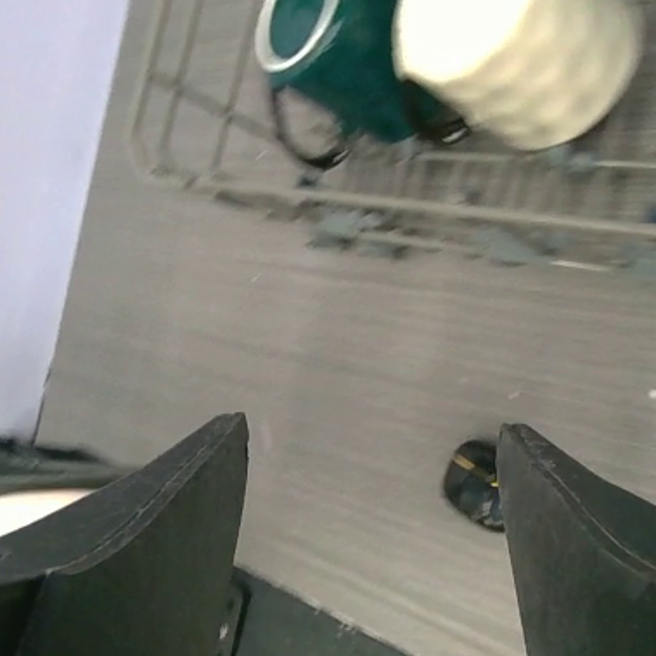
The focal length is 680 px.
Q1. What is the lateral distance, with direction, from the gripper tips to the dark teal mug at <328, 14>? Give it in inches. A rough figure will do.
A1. Looks like 1 inch left.

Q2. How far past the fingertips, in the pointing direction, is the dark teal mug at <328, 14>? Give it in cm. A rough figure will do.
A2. Roughly 27 centimetres.

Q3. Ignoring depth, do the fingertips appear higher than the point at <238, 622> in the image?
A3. Yes.

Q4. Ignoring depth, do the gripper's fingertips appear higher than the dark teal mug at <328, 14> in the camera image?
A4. No.

